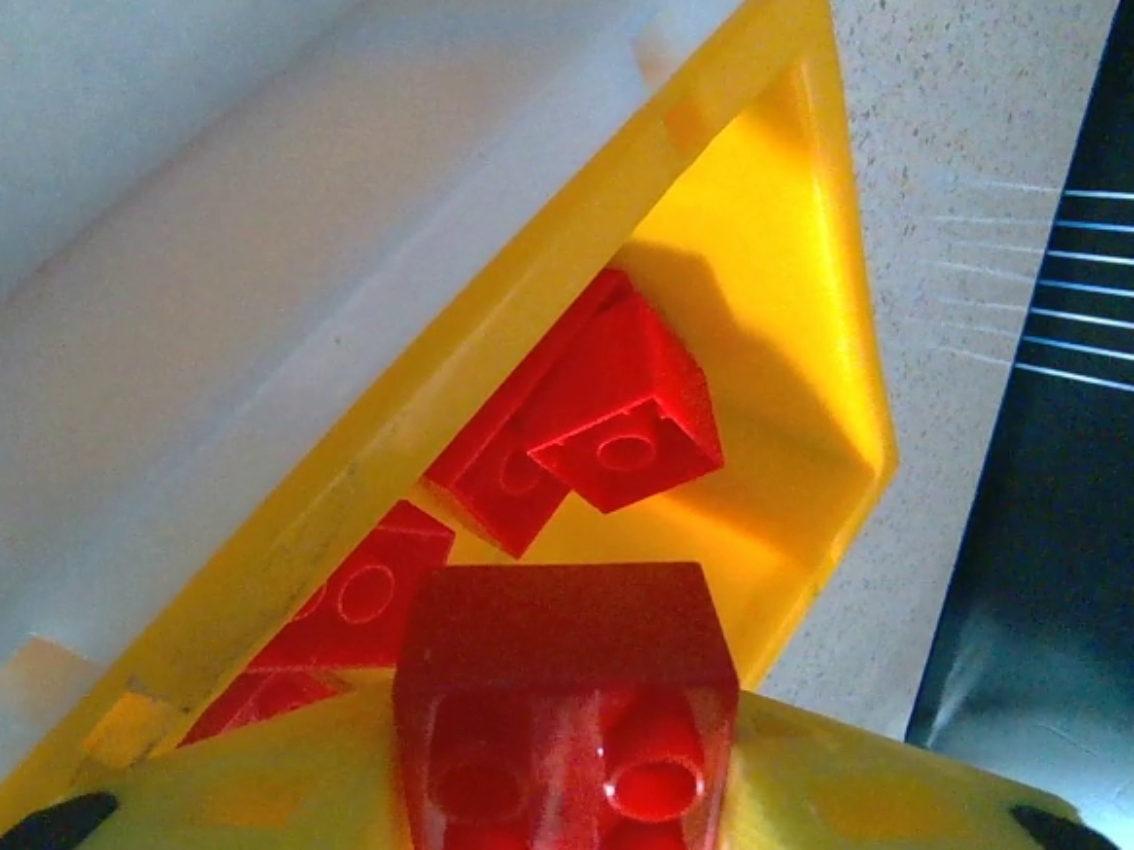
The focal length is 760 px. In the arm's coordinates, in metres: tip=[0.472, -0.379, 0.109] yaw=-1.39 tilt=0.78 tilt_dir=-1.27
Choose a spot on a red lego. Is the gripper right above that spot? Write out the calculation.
Red lego: pixel (570, 699)
Spot straight below the gripper: (255, 497)
Gap right in the image ≈ -0.013 m, after correcting for the viewing angle (in raw pixels, the point is right of the landing spot)
Gap up in the image ≈ 0.020 m, after correcting for the viewing angle (in raw pixels, the point is below the landing spot)
Image right, in the arm's axes = (cos(yaw), sin(yaw)) = (cos(-1.39), sin(-1.39)) = (0.180, -0.984)
Image up, in the arm's axes = (-sin(yaw), cos(yaw)) = (0.984, 0.180)
Move = gap right * image right + gap up * image up = -0.013 * (0.180, -0.984) + 0.020 * (0.984, 0.180) = (0.017, 0.016) m
Goal = tip + move = (0.472, -0.379) + (0.017, 0.016) = (0.489, -0.363) m
Length of the move = sqrt(0.017^2 + 0.016^2) = 0.023 m
Lined up (within 0.02 m)? 0.023 >= 0.02, so no
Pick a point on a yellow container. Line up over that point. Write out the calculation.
Yellow container: pixel (792, 232)
Spot straight below the gripper: (255, 497)
Gap right in the image ≈ 0.069 m
Gap up in the image ≈ 0.051 m
Image right, in the arm's axes = (cos(yaw), sin(yaw)) = (cos(-1.39), sin(-1.39)) = (0.180, -0.984)
Image up, in the arm's axes = (-sin(yaw), cos(yaw)) = (0.984, 0.180)
Move = gap right * image right + gap up * image up = 0.069 * (0.180, -0.984) + 0.051 * (0.984, 0.180) = (0.063, -0.059) m
Goal = tip + move = (0.472, -0.379) + (0.063, -0.059) = (0.535, -0.438) m
Length of the move = sqrt(0.063^2 + (-0.059)^2) = 0.086 m
Lined up before the move (within 0.02 m)? 0.086 >= 0.02, so no
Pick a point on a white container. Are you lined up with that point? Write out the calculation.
White container: pixel (218, 232)
Spot straight below the gripper: (255, 497)
Gap right in the image ≈ -0.013 m
Gap up in the image ≈ 0.055 m
Image right, in the arm's axes = (cos(yaw), sin(yaw)) = (cos(-1.39), sin(-1.39)) = (0.180, -0.984)
Image up, in the arm's axes = (-sin(yaw), cos(yaw)) = (0.984, 0.180)
Move = gap right * image right + gap up * image up = -0.013 * (0.180, -0.984) + 0.055 * (0.984, 0.180) = (0.052, 0.023) m
Goal = tip + move = (0.472, -0.379) + (0.052, 0.023) = (0.524, -0.356) m
Length of the move = sqrt(0.052^2 + 0.023^2) = 0.057 m
Lined up (within 0.02 m)? 0.057 >= 0.02, so no
